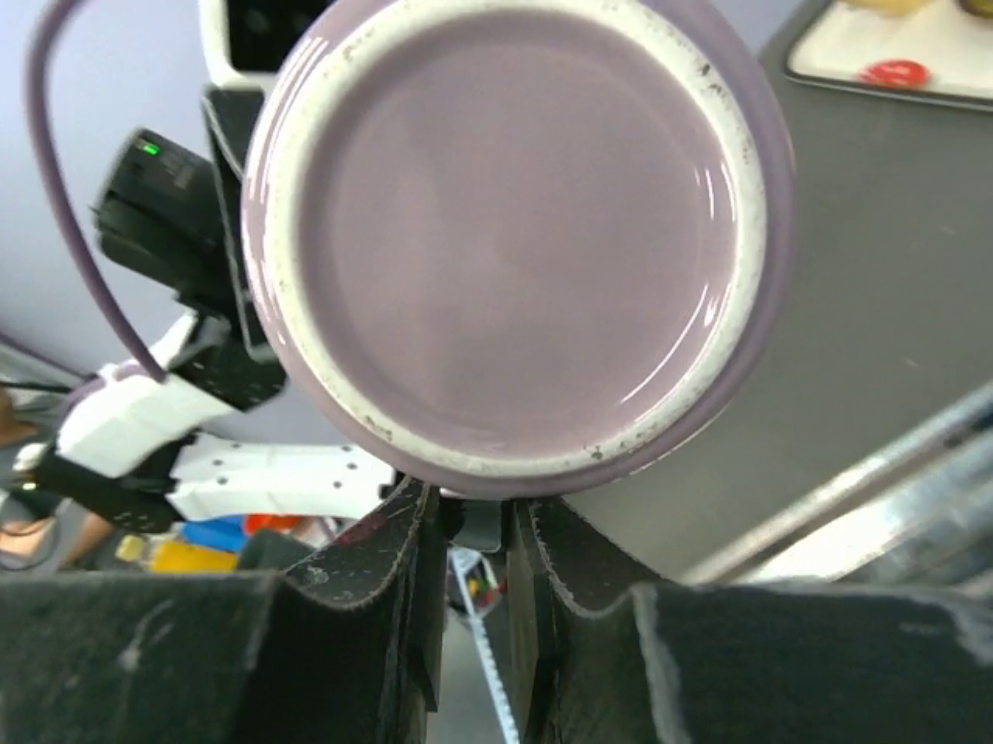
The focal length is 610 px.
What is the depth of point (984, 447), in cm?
34.6
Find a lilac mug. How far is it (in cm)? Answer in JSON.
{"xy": [518, 205], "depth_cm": 8.8}
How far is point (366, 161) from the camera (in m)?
0.09
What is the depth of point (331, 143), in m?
0.09
